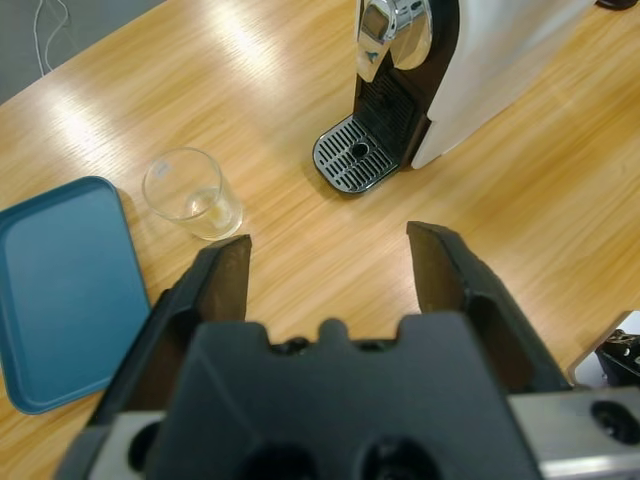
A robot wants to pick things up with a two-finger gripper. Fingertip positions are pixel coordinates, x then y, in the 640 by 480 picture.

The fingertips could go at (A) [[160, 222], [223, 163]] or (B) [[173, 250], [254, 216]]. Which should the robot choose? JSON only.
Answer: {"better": "A", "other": "slips"}

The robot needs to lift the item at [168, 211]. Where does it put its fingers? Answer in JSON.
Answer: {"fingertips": [[156, 222], [222, 160]]}

